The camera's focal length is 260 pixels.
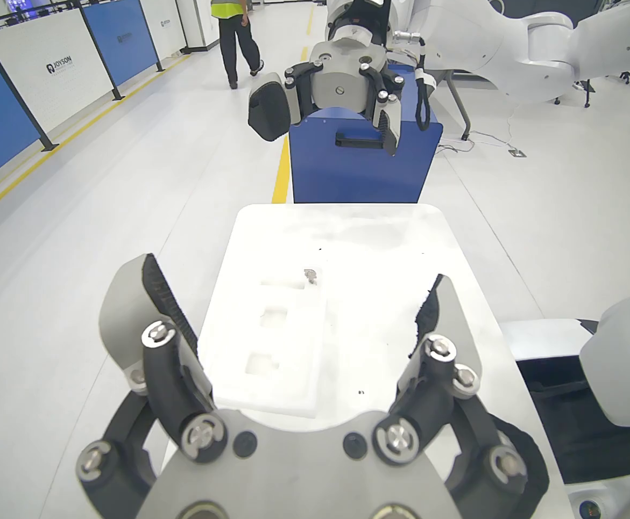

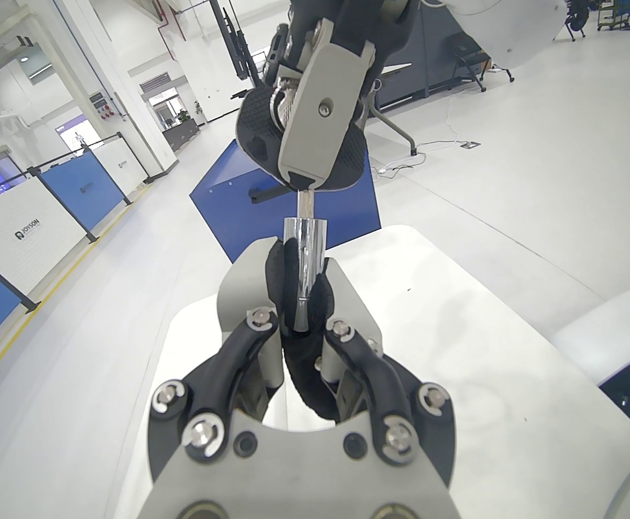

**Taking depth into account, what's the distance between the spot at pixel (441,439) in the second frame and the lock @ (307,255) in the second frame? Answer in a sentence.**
Measured point to point, the spot at pixel (441,439) in the second frame and the lock @ (307,255) in the second frame are 0.3ft apart.

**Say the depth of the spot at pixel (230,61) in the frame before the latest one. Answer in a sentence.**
The camera is separated from the spot at pixel (230,61) in the frame before the latest one by 10.3ft.

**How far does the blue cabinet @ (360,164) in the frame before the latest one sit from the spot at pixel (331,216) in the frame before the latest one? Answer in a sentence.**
The 3D distance between the spot at pixel (331,216) in the frame before the latest one and the blue cabinet @ (360,164) in the frame before the latest one comes to 0.6ft.

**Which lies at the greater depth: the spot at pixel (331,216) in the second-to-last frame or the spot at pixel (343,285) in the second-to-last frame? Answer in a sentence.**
Between the spot at pixel (343,285) in the second-to-last frame and the spot at pixel (331,216) in the second-to-last frame, the one that lies farther from the camera is the spot at pixel (331,216) in the second-to-last frame.

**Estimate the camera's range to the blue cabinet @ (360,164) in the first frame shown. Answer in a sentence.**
The distance between the lens and the blue cabinet @ (360,164) in the first frame shown is 2.5ft.

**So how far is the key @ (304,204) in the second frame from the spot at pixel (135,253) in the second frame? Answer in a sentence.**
The segment joining the key @ (304,204) in the second frame and the spot at pixel (135,253) in the second frame has a length of 10.4ft.

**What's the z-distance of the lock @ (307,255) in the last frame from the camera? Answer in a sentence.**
The photo places the lock @ (307,255) in the last frame at a depth of 0.4ft.

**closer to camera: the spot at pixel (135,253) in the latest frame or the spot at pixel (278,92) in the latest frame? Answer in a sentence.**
Between the spot at pixel (135,253) in the latest frame and the spot at pixel (278,92) in the latest frame, the one that comes first in depth is the spot at pixel (278,92) in the latest frame.

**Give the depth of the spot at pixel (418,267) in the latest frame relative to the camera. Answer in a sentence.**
The spot at pixel (418,267) in the latest frame sits 1.6ft from the camera.

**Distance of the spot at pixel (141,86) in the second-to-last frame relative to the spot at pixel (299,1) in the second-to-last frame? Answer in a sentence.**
Between the spot at pixel (299,1) in the second-to-last frame and the spot at pixel (141,86) in the second-to-last frame, the distance is 14.2ft.

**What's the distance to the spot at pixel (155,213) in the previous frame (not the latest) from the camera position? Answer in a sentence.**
Measured from the camera, the spot at pixel (155,213) in the previous frame (not the latest) is 5.6ft away.

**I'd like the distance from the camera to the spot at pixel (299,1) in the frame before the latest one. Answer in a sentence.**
The camera sees the spot at pixel (299,1) in the frame before the latest one at a depth of 18.3ft.

